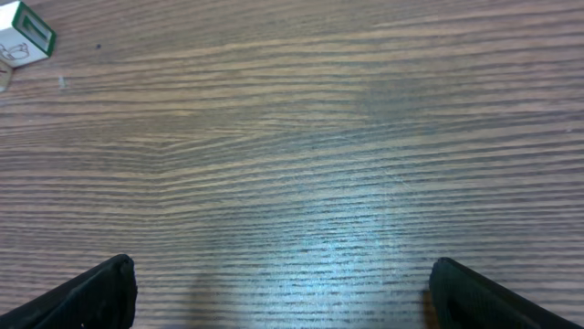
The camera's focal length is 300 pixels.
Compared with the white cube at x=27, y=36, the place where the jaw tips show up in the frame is lower.
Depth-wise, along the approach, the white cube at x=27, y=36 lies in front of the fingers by 0.155 metres.
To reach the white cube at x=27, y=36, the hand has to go left.
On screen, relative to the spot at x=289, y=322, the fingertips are higher.
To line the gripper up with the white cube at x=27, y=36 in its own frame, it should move 0.188 metres left and 0.067 metres up.
